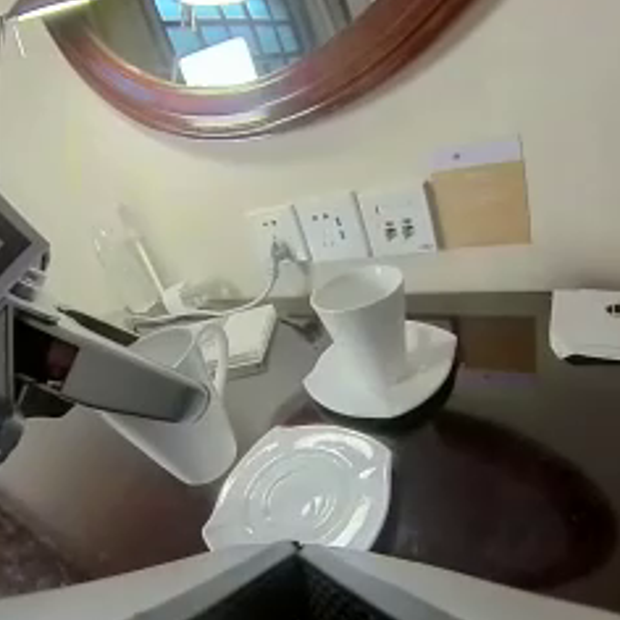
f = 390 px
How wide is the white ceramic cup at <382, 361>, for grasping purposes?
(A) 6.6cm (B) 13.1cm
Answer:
A
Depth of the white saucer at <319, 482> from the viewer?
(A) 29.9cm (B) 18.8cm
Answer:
A
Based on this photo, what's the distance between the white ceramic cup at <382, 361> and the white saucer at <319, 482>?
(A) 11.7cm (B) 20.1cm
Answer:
A
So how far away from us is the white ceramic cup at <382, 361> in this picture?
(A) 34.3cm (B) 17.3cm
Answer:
A
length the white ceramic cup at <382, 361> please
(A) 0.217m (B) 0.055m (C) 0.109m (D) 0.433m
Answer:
C
